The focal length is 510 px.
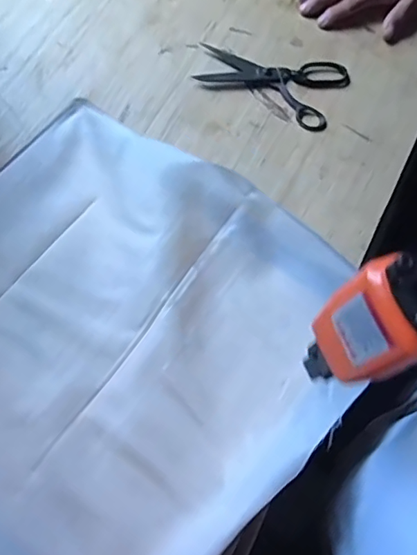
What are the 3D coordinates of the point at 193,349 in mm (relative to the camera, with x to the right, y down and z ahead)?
(-15, 68, 474)

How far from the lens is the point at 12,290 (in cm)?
48.0

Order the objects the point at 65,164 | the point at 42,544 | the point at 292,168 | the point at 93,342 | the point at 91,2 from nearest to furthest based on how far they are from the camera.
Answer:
1. the point at 42,544
2. the point at 93,342
3. the point at 65,164
4. the point at 292,168
5. the point at 91,2

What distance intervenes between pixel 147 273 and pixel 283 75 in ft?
1.094

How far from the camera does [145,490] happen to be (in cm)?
43.1

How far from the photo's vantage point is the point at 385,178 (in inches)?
23.59

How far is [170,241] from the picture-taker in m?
0.493

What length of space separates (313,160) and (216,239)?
7.40 inches

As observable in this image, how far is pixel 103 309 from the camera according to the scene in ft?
1.578

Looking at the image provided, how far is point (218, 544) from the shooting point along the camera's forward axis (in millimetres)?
415

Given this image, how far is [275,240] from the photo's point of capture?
0.518 metres

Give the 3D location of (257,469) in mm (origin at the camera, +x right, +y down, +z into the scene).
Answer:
(42, 166, 439)

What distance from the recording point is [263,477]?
436 mm

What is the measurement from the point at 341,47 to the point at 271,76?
0.108 m

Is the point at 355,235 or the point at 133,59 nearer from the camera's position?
the point at 355,235

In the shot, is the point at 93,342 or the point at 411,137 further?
the point at 411,137

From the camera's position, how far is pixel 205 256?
500 millimetres

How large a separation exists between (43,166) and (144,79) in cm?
19.6

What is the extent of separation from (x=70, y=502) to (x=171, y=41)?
0.551m

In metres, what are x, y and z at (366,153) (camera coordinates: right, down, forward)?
(0.186, -0.147, 0.616)

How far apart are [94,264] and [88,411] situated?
0.455ft

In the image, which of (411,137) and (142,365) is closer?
(142,365)

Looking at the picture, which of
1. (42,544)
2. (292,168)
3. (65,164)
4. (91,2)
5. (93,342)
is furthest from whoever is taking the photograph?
(91,2)
